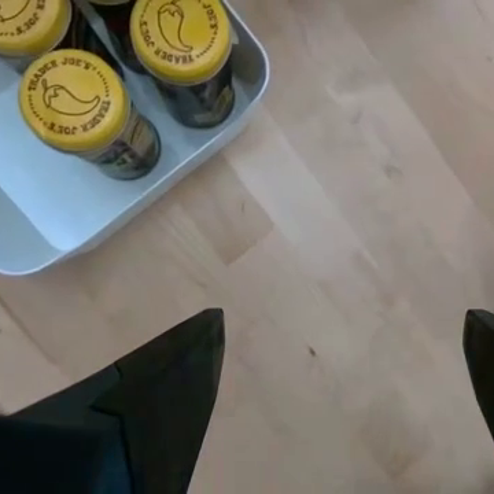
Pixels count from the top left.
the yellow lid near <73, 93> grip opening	2.0 inches
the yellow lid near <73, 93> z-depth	8.3 inches
